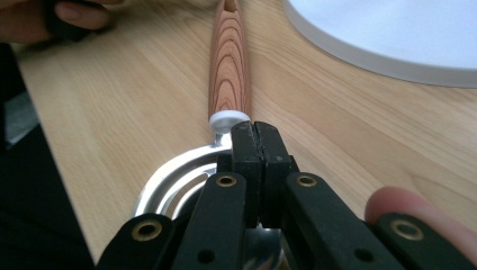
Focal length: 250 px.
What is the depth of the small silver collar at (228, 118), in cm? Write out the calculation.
Physical size ≈ 1.5 cm
Opposite edges: (211, 127), (241, 112)
Size in pixels = sqrt((241 - 211)^2 + (127 - 112)^2) = 34 px
Distance from the camera = focal length * physical size / size in pixels = 250 * 1.5 / 34 = 11.0 cm
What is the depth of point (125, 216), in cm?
11.4
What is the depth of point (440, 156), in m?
0.108
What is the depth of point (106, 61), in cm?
18.2
